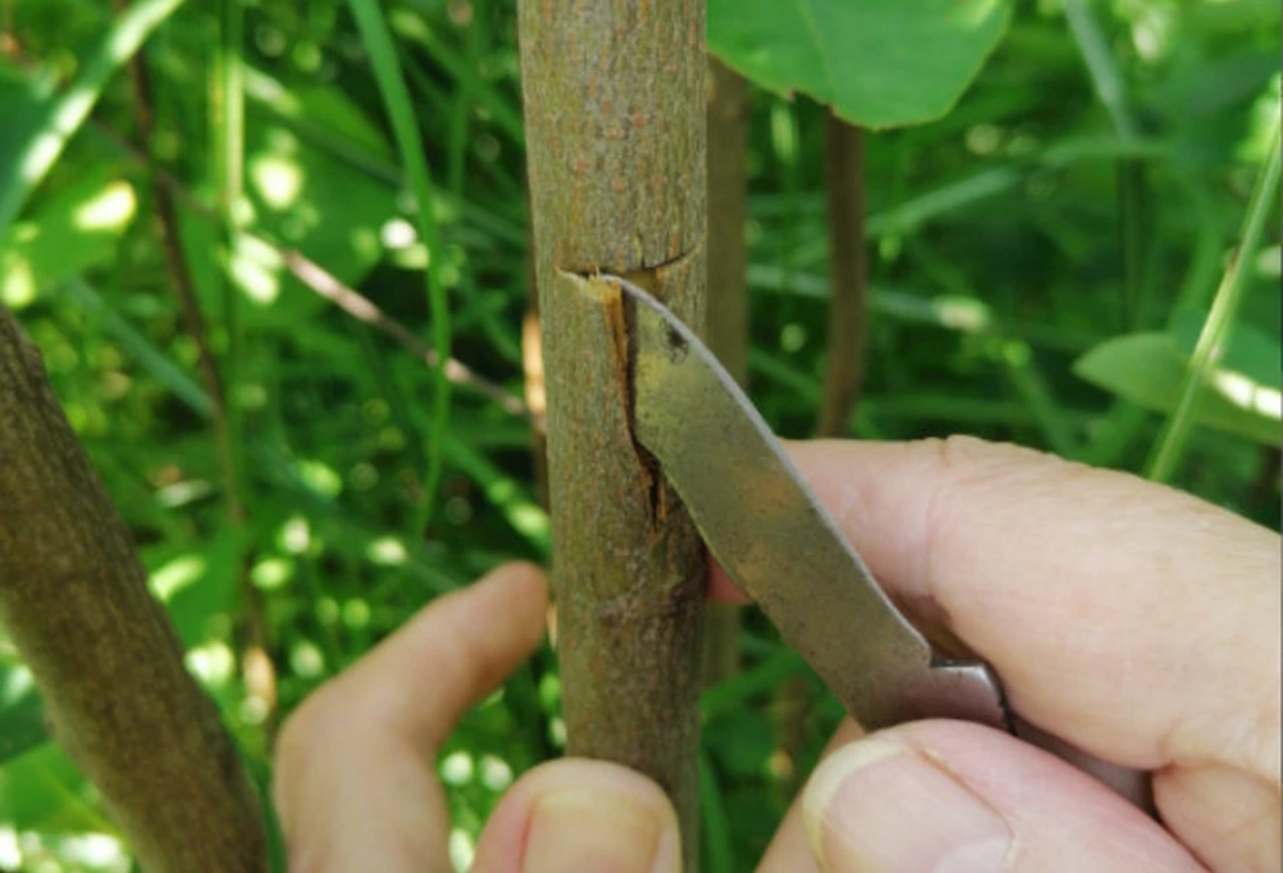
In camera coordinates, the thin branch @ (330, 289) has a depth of 31.9 centimeters.
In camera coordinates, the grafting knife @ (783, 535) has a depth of 22.7 centimeters.
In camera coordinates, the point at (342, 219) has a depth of 35.7 centimeters.
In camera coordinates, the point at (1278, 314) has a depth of 34.4 centimeters.
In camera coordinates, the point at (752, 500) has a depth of 22.5 centimeters.
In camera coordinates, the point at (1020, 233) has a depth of 46.3 centimeters.
